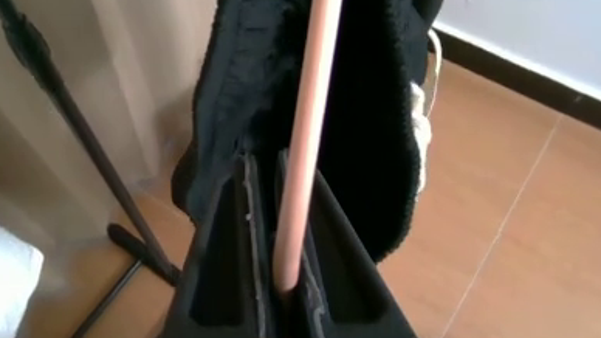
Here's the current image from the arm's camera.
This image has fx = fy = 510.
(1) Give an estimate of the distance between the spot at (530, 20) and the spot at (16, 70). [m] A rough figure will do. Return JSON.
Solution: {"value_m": 1.2}
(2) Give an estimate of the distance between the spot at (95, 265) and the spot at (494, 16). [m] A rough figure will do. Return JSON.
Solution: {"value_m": 1.2}
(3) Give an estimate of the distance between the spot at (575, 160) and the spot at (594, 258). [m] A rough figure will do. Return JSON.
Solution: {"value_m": 0.3}
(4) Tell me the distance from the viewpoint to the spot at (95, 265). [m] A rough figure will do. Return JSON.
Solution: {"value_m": 1.2}
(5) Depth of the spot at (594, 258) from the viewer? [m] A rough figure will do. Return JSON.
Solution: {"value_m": 1.3}
